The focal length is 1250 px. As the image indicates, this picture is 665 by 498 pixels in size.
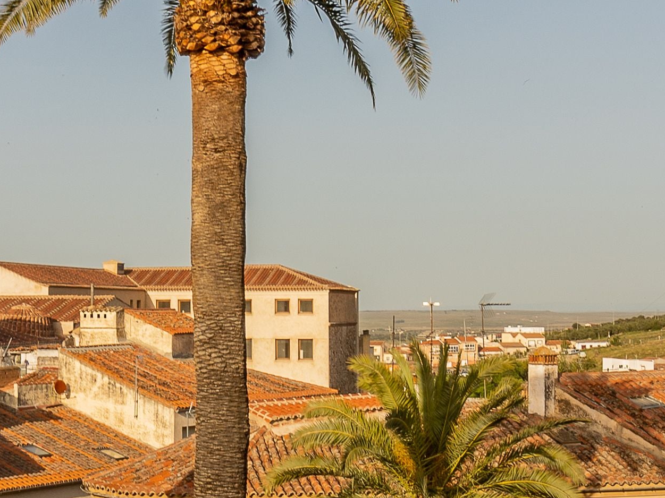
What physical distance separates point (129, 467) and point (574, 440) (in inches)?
358

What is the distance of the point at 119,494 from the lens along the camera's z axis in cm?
2362

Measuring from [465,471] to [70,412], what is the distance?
19097 mm

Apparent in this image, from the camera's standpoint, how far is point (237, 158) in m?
13.5

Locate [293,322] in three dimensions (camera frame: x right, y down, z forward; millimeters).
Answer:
(-1857, 3453, 58437)

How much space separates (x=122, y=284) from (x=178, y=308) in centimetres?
366

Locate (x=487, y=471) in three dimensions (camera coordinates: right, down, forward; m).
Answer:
(2.38, 3.43, 19.05)

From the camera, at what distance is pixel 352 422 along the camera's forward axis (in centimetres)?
1904

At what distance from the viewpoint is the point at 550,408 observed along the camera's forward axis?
27.2 metres

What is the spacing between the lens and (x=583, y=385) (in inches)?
1125

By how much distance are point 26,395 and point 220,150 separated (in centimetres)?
2478

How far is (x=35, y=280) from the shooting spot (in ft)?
230

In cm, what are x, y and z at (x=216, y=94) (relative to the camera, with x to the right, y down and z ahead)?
(-126, -166, 1362)

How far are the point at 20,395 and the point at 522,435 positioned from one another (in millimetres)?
20717

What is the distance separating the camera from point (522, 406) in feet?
90.3

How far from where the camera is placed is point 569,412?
2701 centimetres

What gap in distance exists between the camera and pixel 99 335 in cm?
5138
